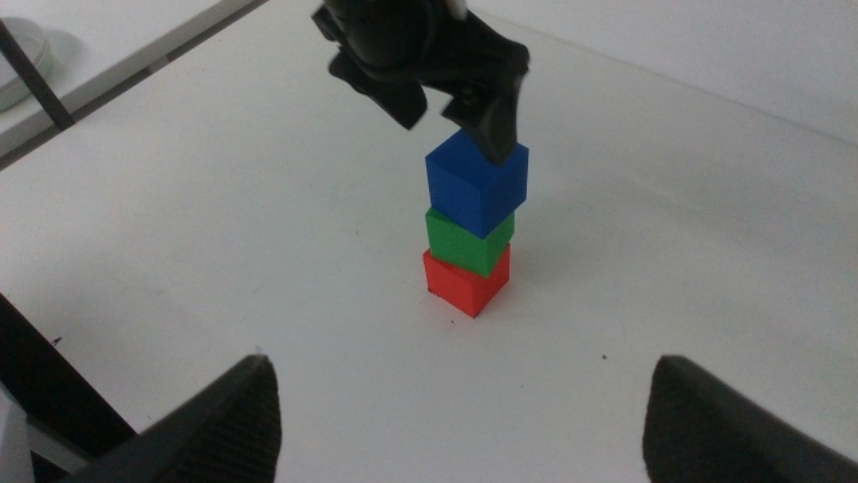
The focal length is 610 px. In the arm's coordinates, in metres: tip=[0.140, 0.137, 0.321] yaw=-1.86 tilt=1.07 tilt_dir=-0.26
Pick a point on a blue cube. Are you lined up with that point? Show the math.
Blue cube: at (477, 189)
Spot straight below the gripper: below the picture
Gap right in the picture: about 0.013 m
Gap up in the picture: about 0.221 m
Picture right, in the arm's axes = (cos(yaw), sin(yaw)) = (cos(-1.86), sin(-1.86)) = (-0.285, -0.958)
Picture up, in the arm's axes = (-sin(yaw), cos(yaw)) = (0.958, -0.285)
Move = gap right * picture right + gap up * picture up = 0.013 * (-0.285, -0.958) + 0.221 * (0.958, -0.285) = (0.208, -0.075) m
New position = tip + move = (0.140, 0.137) + (0.208, -0.075) = (0.348, 0.062) m
Distance to move = sqrt(0.208^2 + (-0.075)^2) = 0.221 m
Lined up (within 0.02 m)? 0.221 >= 0.02, so no
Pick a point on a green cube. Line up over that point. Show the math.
Green cube: at (469, 252)
Spot straight below the gripper: below the picture
Gap right in the picture: about 0.007 m
Gap up in the picture: about 0.230 m
Picture right, in the arm's axes = (cos(yaw), sin(yaw)) = (cos(-1.86), sin(-1.86)) = (-0.285, -0.958)
Picture up, in the arm's axes = (-sin(yaw), cos(yaw)) = (0.958, -0.285)
Move = gap right * picture right + gap up * picture up = 0.007 * (-0.285, -0.958) + 0.230 * (0.958, -0.285) = (0.218, -0.072) m
New position = tip + move = (0.140, 0.137) + (0.218, -0.072) = (0.358, 0.065) m
Distance to move = sqrt(0.218^2 + (-0.072)^2) = 0.230 m
Lined up before moving (within 0.02 m)? 0.230 >= 0.02, so no
